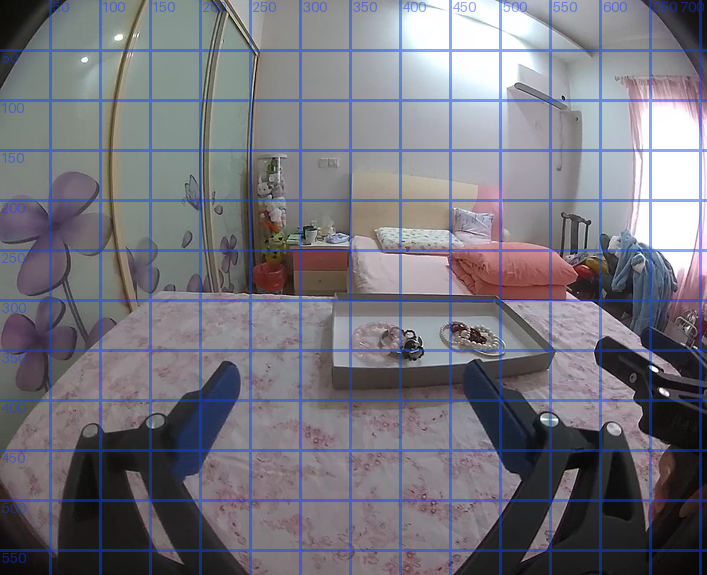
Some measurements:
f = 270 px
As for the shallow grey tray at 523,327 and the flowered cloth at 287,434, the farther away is the shallow grey tray.
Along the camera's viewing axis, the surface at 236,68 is 140.1 centimetres out.
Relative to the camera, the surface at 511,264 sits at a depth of 126.3 centimetres.
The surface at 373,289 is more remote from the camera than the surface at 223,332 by 97.9 centimetres.
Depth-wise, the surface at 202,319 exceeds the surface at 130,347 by 11.0 centimetres.
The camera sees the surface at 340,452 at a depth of 22.6 centimetres.
